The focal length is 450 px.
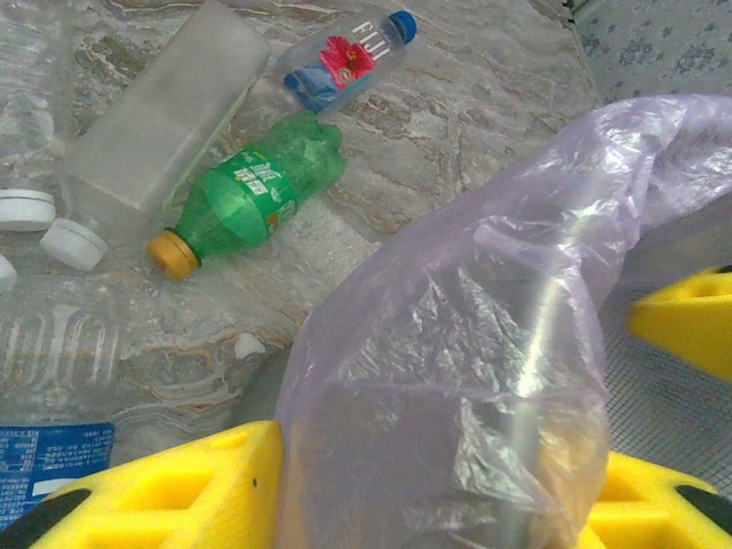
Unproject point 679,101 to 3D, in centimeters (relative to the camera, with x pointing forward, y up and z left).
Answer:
(8.4, 3.3, -5.8)

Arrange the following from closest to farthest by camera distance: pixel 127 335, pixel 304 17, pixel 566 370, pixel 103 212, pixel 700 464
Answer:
1. pixel 566 370
2. pixel 700 464
3. pixel 103 212
4. pixel 127 335
5. pixel 304 17

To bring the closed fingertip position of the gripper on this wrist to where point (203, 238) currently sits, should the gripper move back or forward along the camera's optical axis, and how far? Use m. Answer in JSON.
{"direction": "forward", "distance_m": 0.192}

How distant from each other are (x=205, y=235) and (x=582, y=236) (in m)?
0.26

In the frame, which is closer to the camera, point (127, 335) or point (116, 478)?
point (116, 478)

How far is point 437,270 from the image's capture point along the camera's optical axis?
7.2 cm

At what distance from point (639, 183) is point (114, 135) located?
0.917ft

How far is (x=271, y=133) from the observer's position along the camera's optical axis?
1.051ft

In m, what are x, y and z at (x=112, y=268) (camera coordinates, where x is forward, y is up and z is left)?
(0.292, 0.005, 0.170)

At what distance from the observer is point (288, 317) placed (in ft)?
1.13

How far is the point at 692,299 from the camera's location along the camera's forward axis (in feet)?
0.58

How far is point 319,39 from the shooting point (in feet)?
1.17

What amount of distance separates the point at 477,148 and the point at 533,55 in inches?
8.37

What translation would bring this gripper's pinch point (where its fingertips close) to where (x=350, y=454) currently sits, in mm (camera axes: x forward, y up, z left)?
(-25, 8, 4)

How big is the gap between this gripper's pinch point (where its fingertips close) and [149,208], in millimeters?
228

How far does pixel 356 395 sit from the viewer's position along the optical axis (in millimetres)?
69

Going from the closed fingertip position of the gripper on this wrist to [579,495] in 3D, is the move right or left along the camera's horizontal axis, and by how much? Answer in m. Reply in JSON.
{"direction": "right", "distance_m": 0.025}

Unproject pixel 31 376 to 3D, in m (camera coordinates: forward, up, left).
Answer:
(0.258, -0.059, 0.198)

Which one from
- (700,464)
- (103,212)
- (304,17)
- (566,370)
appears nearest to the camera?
(566,370)

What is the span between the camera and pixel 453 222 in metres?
0.08

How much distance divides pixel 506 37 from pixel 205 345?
53.7cm

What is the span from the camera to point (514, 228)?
7.1cm

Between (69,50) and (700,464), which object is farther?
(69,50)

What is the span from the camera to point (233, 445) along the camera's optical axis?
79 millimetres

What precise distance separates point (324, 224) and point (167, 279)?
13.1cm

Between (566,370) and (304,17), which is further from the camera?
(304,17)

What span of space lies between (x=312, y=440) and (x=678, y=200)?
80 mm
